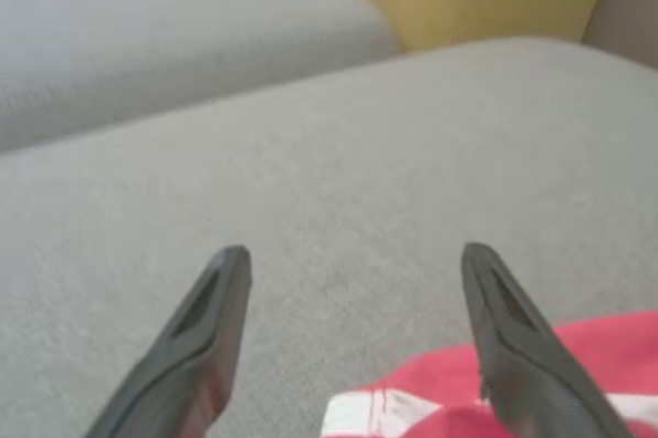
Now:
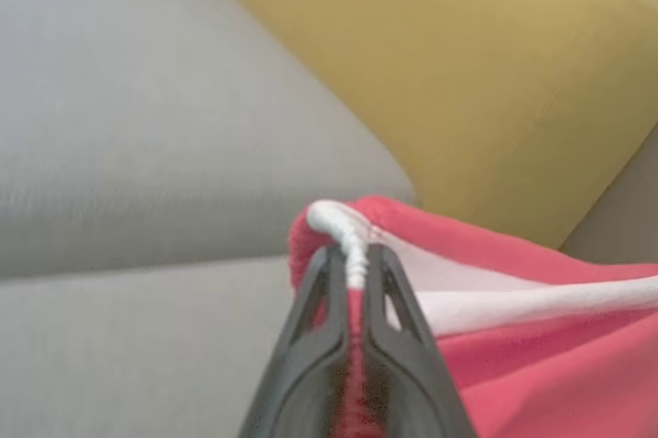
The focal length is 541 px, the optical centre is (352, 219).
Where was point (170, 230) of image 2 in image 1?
[105, 112]
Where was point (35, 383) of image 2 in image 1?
out of view
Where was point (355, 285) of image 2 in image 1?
moved
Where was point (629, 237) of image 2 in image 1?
[656, 6]
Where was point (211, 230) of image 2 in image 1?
[151, 103]
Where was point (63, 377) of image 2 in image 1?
out of view
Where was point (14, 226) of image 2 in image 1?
out of view
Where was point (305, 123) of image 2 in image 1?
out of view
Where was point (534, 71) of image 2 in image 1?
out of view
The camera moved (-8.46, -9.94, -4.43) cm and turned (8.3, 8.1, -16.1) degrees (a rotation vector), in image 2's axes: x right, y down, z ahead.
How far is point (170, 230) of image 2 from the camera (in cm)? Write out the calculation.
In image 1: (105, 112)
Lens distortion: small
Without the rotation = (105, 112) rotated by (-8.3, -8.1, 16.1) degrees = (47, 108)
Parallax in x = 47 - 170 = -123 px
Pixels from centre = 47 - 352 = -305 px
Depth = (focal length * move right - pixels from centre * move ahead) / parallax = (541 * (-8.46) - (-305) * (-4.43)) / (-123) = (-4576.86 - 1351.15) / (-123) = -5928.01 / (-123) = 48.2 cm
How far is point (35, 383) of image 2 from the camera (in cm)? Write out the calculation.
In image 1: out of view, so can't triangulate
Depth ≈ 24.1 cm
